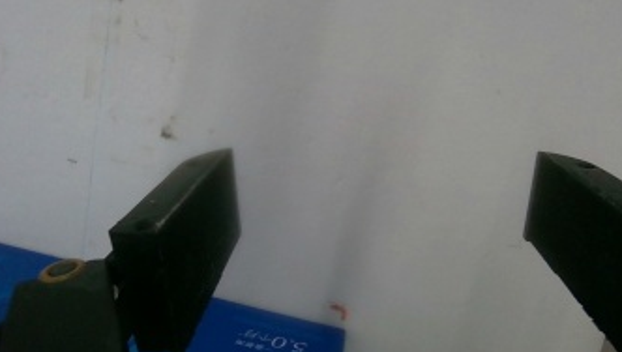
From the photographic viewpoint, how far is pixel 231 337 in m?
0.203

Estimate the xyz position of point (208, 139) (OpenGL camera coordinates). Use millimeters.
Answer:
(-54, 20, -223)

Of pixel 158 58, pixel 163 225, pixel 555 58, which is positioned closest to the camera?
pixel 163 225

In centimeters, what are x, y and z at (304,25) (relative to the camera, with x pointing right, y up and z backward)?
(-0.3, 7.8, -20.7)

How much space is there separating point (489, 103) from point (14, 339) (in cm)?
20.2

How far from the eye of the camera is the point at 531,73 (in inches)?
7.68

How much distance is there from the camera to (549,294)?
210 millimetres

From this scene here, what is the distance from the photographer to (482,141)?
20.3cm

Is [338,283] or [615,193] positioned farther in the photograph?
[338,283]

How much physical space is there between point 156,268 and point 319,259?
15.8cm

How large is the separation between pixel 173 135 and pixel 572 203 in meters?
0.195

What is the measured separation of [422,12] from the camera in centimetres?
19.8

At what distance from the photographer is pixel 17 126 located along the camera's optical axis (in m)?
0.237

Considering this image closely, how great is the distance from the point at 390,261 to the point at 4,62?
23.7 centimetres

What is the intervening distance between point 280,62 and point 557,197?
0.157m

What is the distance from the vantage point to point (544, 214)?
9.4 cm

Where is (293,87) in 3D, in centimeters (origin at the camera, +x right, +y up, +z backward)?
(-0.9, 4.7, -21.3)

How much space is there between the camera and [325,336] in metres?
0.220

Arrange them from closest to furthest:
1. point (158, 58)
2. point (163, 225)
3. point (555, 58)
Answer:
point (163, 225), point (555, 58), point (158, 58)

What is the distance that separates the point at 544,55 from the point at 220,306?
21.5cm

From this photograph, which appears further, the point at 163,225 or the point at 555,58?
the point at 555,58

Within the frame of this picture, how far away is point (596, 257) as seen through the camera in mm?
76

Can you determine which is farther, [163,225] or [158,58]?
[158,58]
